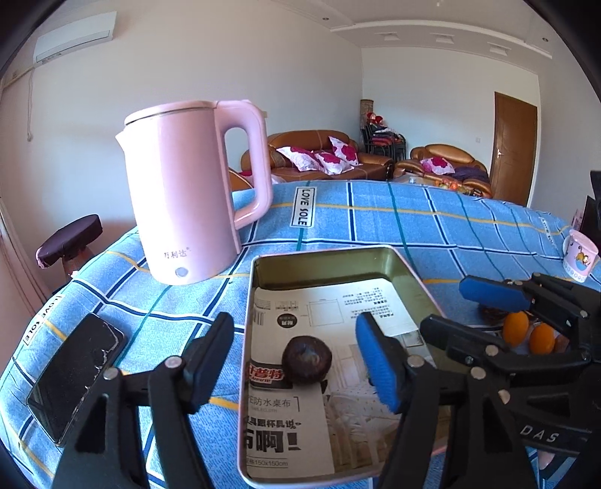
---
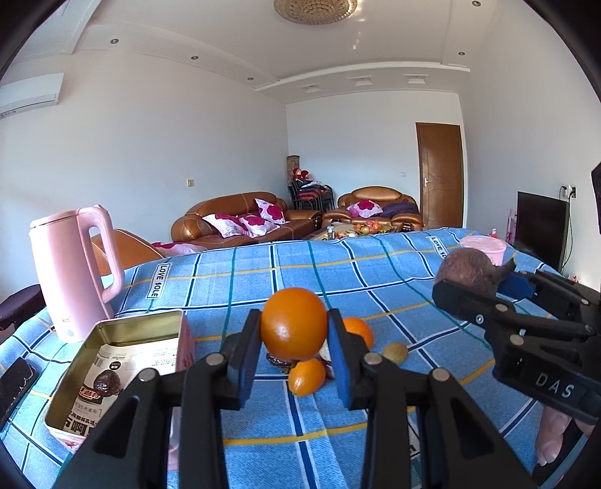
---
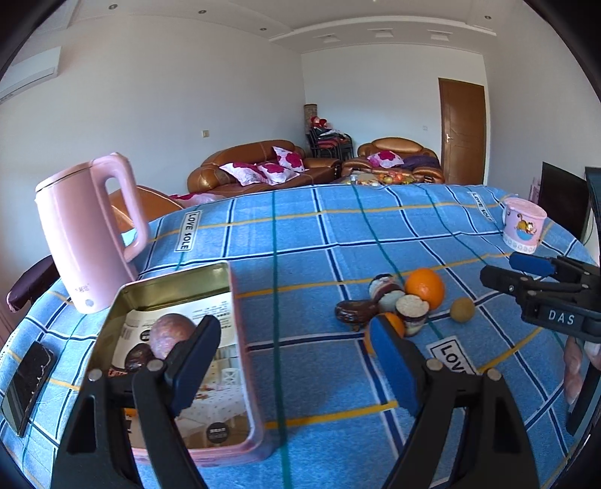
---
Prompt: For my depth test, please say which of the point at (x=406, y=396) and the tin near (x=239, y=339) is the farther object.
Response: the tin near (x=239, y=339)

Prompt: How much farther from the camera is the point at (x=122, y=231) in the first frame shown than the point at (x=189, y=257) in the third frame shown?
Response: 1.297 m

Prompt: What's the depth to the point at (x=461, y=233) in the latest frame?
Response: roughly 0.335 m

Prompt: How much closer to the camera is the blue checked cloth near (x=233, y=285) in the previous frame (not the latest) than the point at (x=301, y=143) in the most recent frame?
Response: 3.499 m

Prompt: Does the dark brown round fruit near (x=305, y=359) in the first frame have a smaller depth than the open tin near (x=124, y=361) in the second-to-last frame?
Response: yes

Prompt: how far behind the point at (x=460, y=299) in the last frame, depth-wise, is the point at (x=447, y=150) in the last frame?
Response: roughly 2.847 m

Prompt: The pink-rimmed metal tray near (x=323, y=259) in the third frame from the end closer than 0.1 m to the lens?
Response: no

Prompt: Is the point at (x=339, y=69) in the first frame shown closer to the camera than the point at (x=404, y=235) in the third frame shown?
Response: no

